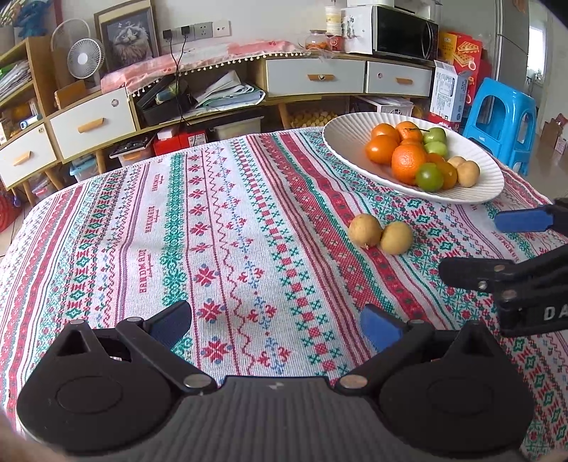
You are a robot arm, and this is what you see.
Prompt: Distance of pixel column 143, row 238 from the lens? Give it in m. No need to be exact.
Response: 0.22m

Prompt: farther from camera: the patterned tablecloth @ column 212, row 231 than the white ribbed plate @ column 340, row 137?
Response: no

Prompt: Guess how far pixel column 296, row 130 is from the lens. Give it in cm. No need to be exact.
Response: 36cm

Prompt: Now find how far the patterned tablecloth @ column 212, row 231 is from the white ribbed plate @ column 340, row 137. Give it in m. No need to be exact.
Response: 0.18m

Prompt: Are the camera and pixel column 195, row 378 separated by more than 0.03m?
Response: yes

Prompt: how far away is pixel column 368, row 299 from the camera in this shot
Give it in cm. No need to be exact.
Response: 16cm

